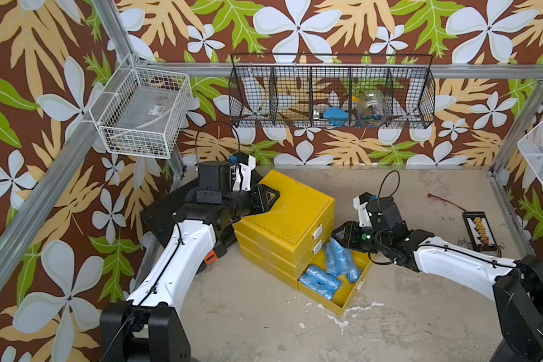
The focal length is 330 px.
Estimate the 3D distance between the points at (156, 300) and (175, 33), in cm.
74.8
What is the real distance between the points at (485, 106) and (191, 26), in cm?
90.6
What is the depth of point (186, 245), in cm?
53.4
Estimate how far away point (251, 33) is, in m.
0.887
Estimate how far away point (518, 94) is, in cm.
103.6
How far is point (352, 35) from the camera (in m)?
0.894
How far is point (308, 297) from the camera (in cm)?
92.4
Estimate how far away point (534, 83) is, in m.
1.006
